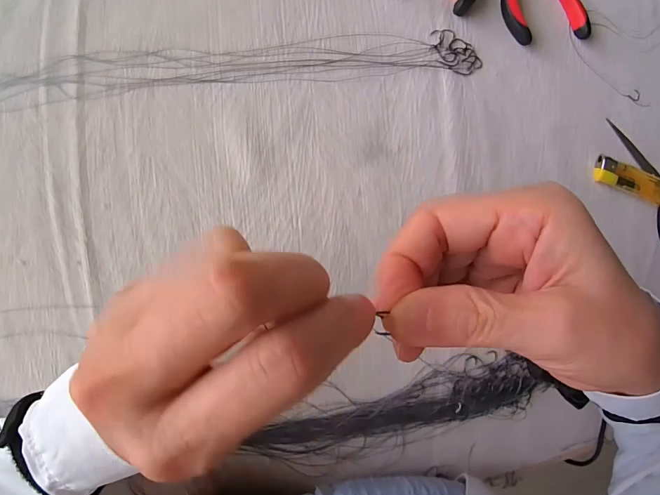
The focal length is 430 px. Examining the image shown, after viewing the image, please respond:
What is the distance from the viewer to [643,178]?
26.1cm

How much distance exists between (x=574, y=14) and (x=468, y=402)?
289 mm

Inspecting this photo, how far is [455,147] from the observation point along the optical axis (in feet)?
0.826

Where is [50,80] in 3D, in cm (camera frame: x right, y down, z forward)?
(-18.1, -10.9, 22.3)

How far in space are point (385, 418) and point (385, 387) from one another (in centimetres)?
2.2

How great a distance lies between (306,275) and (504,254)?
7.0 centimetres

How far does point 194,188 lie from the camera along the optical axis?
24.1 cm

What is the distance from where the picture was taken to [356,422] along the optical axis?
0.266 meters

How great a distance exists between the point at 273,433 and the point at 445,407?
114 mm

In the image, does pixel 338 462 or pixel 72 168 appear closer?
pixel 72 168

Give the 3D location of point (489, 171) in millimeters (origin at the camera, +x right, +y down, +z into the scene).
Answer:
(100, -47, 256)

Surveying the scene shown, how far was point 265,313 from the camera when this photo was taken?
8.7cm

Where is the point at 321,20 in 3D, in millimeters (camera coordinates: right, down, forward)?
(-5, -138, 237)

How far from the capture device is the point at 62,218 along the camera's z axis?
23.5 cm

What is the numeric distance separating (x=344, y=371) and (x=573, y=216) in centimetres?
18.0

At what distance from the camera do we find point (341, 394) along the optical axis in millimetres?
264

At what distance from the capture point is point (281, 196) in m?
0.247

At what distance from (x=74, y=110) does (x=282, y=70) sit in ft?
0.440

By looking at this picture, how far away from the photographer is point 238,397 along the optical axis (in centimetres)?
8.5
